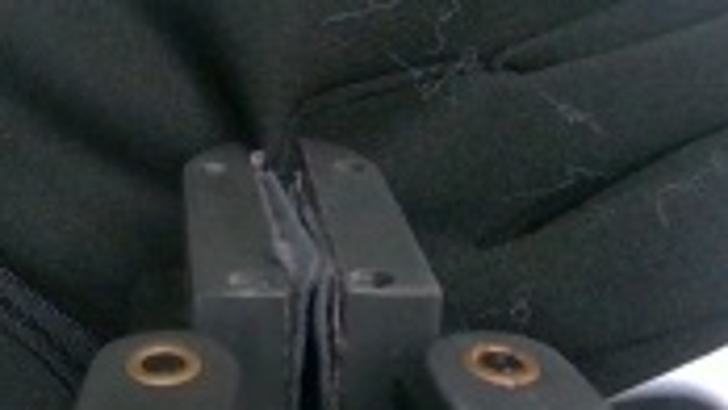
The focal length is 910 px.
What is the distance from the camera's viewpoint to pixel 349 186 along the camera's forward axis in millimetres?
99

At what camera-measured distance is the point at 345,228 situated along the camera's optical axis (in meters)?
0.090

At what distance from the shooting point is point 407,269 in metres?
0.083

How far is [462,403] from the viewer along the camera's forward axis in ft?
0.229

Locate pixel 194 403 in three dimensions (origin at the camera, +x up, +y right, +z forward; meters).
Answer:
(-0.015, -0.013, 0.066)

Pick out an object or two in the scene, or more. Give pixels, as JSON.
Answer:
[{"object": "black glove", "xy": [148, 148]}]

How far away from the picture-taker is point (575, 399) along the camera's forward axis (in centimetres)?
7.2

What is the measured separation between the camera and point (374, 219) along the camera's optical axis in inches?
3.64

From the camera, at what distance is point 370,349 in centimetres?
8.0

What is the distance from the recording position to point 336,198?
0.314ft
